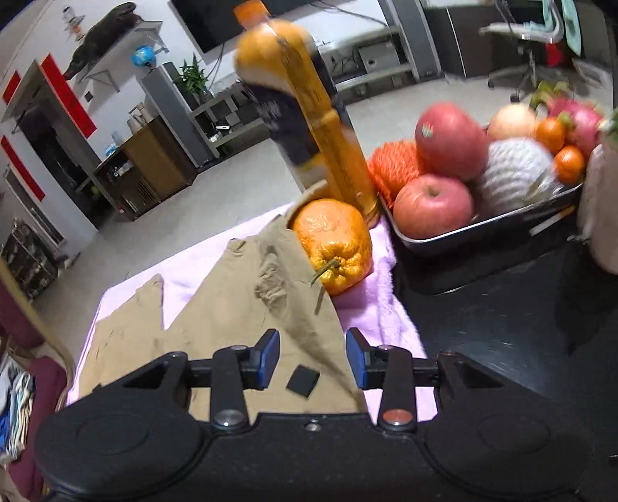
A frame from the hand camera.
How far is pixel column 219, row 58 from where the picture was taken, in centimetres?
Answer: About 162.5 centimetres from the camera.
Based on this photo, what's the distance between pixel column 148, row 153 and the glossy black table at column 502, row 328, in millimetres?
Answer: 2307 millimetres or so.
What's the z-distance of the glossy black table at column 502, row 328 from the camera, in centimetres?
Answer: It's roughly 21.2 centimetres from the lens.
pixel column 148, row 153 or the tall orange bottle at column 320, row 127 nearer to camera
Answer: That would be the tall orange bottle at column 320, row 127.
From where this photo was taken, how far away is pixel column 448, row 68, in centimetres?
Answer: Roughly 153.2 centimetres.
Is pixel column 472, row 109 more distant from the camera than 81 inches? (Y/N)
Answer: N
